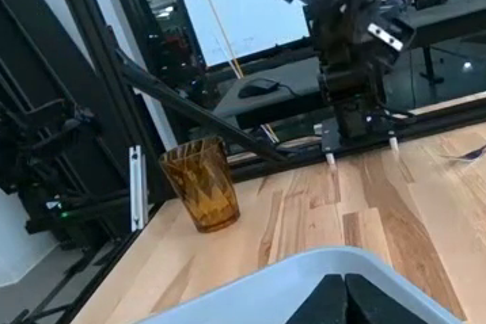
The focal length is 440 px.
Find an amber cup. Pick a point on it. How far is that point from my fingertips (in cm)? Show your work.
Where the fingertips would meet: pixel (346, 292), depth ~ 10.9 cm
Amber cup: pixel (196, 168), depth ~ 58.7 cm
Ahead = object depth - fingertip depth = 58.7 - 10.9 = 47.8 cm
Right of the fingertips ~ -15.4 cm
Down from the fingertips ~ -8.4 cm
Distance = sqrt(ahead**2 + right**2 + down**2) = sqrt(47.8**2 + (-15.4)**2 + (-8.4)**2) = 50.9 cm
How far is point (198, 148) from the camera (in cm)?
61.8
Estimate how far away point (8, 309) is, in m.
2.625
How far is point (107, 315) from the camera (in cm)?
48.9
